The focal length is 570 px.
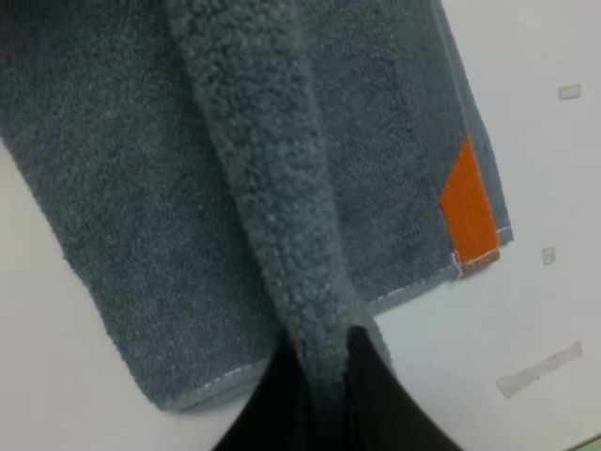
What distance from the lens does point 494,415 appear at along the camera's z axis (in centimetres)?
25.7

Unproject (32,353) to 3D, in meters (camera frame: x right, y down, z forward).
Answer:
(-0.103, 0.049, 0.221)

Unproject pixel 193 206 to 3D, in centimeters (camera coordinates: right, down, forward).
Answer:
(-4.0, -0.7, 20.9)

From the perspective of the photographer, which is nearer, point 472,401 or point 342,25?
point 342,25

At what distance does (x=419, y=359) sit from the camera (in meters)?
0.246

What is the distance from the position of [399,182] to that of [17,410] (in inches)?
6.80

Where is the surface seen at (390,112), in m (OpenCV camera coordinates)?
(0.033, -0.043, 0.214)

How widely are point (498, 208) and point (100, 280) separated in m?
0.157

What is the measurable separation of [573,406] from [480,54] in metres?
0.162

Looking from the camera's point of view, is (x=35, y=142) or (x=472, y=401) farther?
(x=472, y=401)

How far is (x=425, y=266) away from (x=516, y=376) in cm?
7.2

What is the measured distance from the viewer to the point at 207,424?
0.238 meters

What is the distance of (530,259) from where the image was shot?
243 mm

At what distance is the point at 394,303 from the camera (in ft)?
0.773

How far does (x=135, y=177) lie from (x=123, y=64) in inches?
1.52

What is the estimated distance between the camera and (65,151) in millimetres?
200

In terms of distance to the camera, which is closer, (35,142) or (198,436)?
(35,142)

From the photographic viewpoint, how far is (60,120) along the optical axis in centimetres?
19.8

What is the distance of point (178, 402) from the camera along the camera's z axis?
227 millimetres

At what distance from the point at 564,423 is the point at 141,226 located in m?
0.206

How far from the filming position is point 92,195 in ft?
0.669
